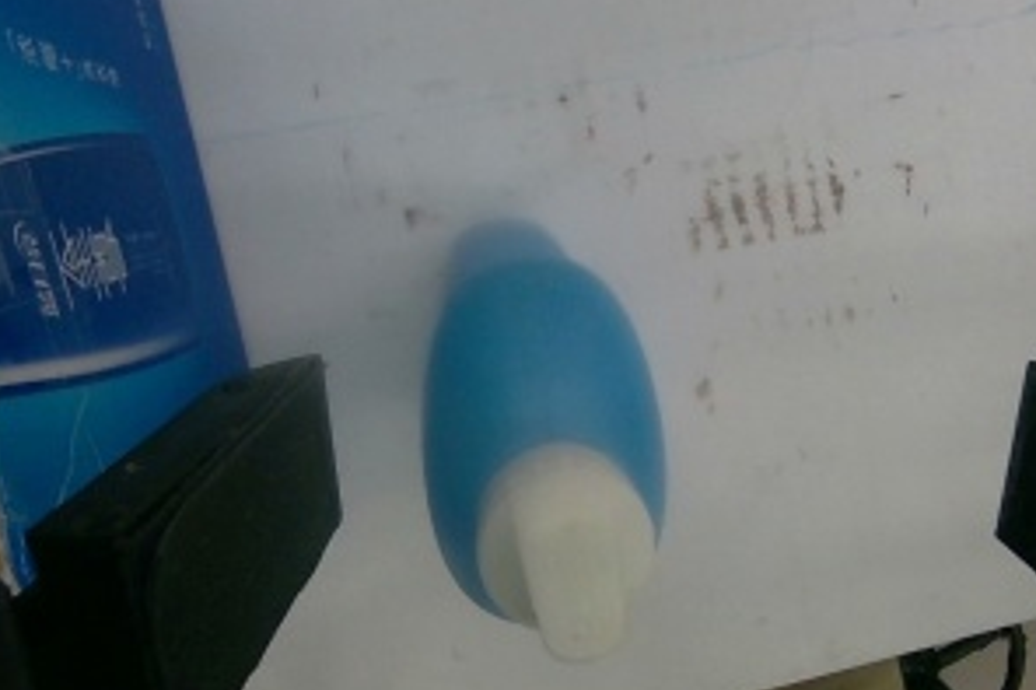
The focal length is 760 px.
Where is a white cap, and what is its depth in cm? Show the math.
Position in the image: (568, 523)
Opposite edges: (531, 626), (602, 458)
Size in pixels = √((602 - 531)² + (626 - 458)²) = 182 px
True size ≈ 3.3 cm
Depth = focal length · true size / size in pixels = 760 · 3.3 / 182 = 13.8 cm
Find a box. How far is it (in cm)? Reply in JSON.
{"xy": [47, 316], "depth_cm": 16.7}
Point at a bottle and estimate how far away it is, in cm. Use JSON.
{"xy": [544, 436], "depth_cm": 15.0}
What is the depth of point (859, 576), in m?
0.374
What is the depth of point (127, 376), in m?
0.199
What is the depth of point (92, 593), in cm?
6.0
